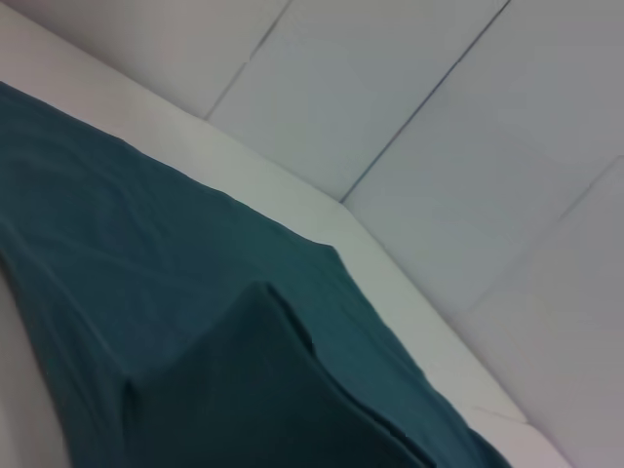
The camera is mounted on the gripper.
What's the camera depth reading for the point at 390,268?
1060 mm.
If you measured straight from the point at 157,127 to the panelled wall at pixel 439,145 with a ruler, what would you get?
Close to 580 mm.
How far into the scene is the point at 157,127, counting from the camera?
The camera is 786 mm from the point at 157,127.
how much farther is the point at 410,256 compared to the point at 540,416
About 241 mm further away.
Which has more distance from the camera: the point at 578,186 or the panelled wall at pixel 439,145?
It would be the panelled wall at pixel 439,145.
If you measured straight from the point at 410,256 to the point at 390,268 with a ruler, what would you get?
About 76 mm.
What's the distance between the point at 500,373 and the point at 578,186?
It comes to 319 mm.
